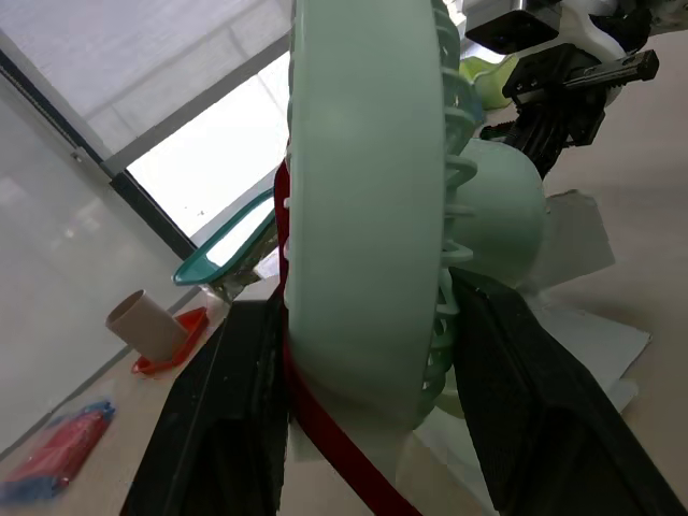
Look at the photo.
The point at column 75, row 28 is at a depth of 768 mm.
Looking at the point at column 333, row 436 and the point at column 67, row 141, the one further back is the point at column 67, row 141.
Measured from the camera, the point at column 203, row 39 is 877 mm away.
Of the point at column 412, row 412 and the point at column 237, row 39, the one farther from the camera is the point at column 237, row 39.
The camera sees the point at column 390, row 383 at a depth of 72 mm.
